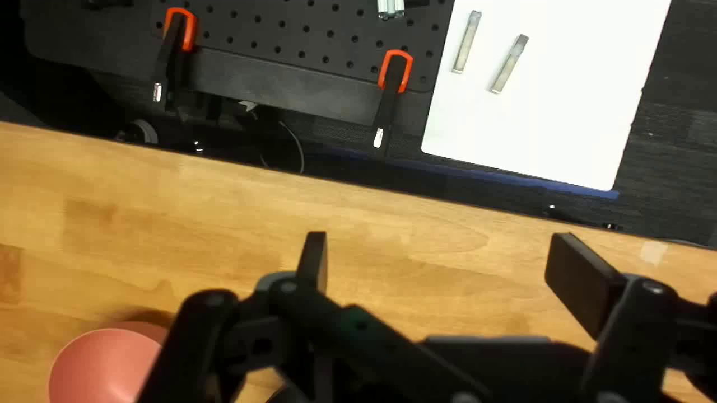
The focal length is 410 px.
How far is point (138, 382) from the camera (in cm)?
51.8
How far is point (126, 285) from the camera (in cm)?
50.6
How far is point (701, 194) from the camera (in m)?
1.17
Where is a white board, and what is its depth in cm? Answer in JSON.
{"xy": [537, 112], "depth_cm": 43.3}
